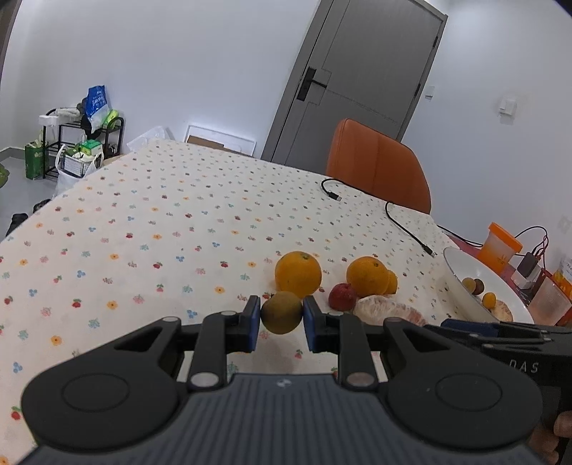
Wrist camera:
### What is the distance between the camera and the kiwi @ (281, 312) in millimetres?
140

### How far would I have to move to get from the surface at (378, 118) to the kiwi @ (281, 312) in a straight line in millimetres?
1862

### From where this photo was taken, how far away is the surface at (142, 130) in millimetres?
1530

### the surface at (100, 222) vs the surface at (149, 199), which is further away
surface at (149, 199)

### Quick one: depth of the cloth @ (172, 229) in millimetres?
242

